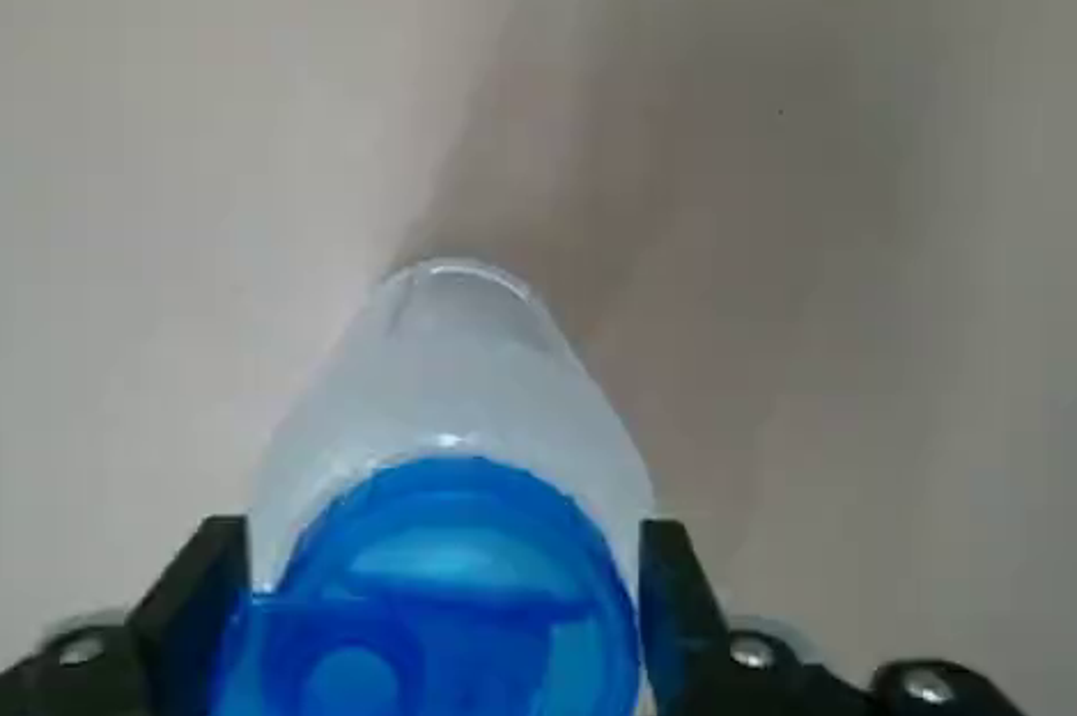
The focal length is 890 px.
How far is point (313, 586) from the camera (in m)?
0.129
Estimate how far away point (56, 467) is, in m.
0.380
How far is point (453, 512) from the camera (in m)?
0.133
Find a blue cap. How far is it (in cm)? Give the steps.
Location: (442, 643)
Edges: (233, 627), (634, 627)
Size in the image = 634 - 233 = 401 px
True size ~ 5.9 cm
Distance from the camera = focal length * true size / size in the image = 890 * 5.9 / 401 = 13.1 cm
